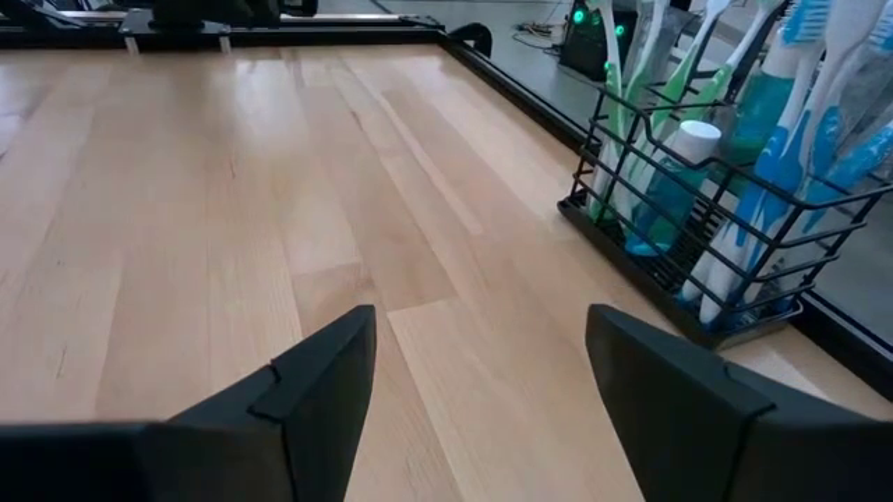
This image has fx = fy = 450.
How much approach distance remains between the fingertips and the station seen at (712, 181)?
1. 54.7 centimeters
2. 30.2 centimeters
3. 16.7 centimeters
3. 16.7 centimeters
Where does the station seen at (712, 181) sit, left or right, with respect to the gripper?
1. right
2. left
1. right
